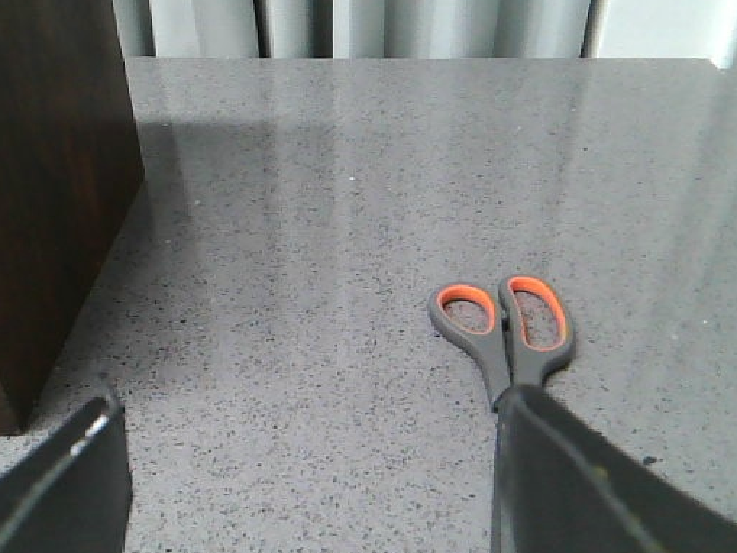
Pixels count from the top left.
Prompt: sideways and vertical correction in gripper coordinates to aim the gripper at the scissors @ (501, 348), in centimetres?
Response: Right 10.1 cm, down 11.0 cm.

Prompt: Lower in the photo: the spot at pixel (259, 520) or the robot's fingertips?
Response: The spot at pixel (259, 520).

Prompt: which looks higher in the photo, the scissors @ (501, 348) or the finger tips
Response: The scissors @ (501, 348).

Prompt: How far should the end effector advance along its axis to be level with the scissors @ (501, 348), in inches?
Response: 9.1 in.

